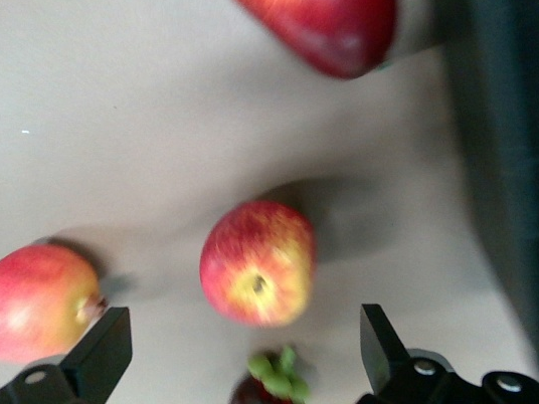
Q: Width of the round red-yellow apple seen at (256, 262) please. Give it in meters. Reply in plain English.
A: To grasp the round red-yellow apple seen at (256, 262), the gripper must open about 0.066 meters.
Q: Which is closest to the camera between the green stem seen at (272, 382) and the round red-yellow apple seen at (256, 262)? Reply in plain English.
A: Of the green stem seen at (272, 382) and the round red-yellow apple seen at (256, 262), the camera is closer to the round red-yellow apple.
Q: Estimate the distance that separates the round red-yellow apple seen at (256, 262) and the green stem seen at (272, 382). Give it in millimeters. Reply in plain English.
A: The estimated distance from the green stem seen at (272, 382) to the round red-yellow apple seen at (256, 262) is 138 millimeters.
